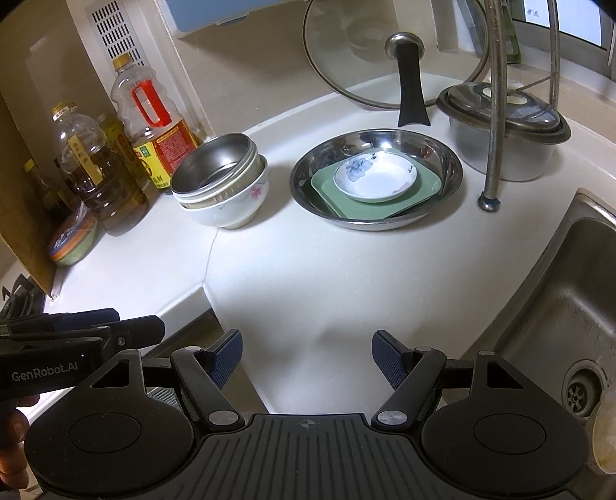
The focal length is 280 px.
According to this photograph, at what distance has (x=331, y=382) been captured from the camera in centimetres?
20.7

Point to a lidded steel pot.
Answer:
(504, 131)

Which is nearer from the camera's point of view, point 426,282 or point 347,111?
point 426,282

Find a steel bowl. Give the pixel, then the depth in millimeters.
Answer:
[216, 164], 360 millimeters

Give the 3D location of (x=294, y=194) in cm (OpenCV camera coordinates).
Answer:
(-1.1, -7.6, 32.6)

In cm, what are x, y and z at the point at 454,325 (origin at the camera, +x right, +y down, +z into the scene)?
(12.4, 5.3, 21.0)

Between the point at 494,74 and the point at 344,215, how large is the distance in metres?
0.221

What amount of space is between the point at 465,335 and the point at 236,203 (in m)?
0.263

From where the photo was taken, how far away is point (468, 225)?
0.272 m

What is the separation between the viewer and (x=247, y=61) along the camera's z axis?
382 mm

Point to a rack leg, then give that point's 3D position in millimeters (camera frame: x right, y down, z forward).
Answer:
(491, 154), at (195, -110, 237)

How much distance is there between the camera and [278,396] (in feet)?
0.685

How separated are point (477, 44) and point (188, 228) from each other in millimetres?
630

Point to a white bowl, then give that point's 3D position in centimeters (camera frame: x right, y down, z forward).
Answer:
(231,210), at (-8.1, -5.7, 31.3)

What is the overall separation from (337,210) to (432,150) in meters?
0.150

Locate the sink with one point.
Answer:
(562, 308)

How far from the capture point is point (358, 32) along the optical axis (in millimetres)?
436

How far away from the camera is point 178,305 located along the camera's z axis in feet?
1.008

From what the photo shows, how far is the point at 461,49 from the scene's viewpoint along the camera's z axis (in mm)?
421

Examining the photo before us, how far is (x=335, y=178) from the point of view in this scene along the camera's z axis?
0.344 meters

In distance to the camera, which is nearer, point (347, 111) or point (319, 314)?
point (319, 314)
